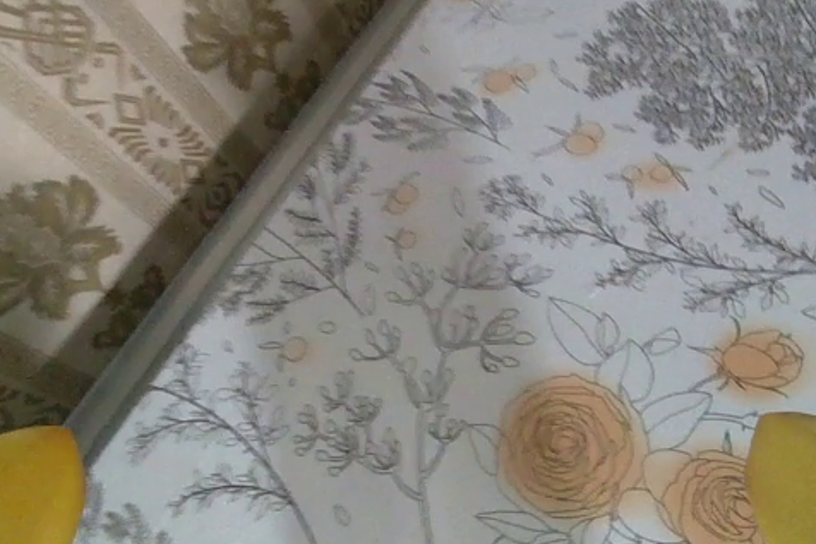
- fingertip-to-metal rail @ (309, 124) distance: 23.5 centimetres
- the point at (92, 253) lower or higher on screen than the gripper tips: higher
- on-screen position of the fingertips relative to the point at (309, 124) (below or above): below
